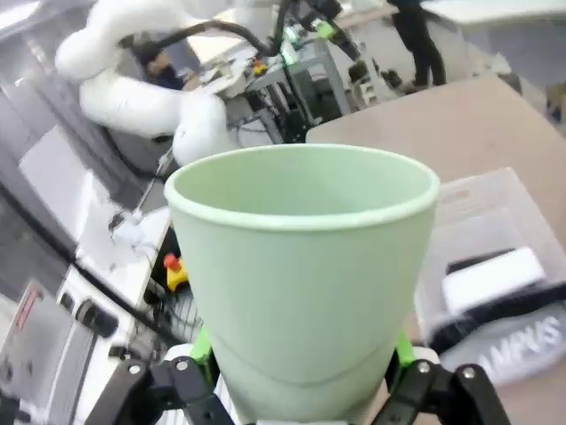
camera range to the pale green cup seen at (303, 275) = 6.3 cm
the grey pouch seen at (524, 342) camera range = 27.3 cm
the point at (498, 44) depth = 212.0 cm
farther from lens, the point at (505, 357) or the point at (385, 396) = The point at (385, 396)
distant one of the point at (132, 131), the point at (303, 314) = The point at (132, 131)
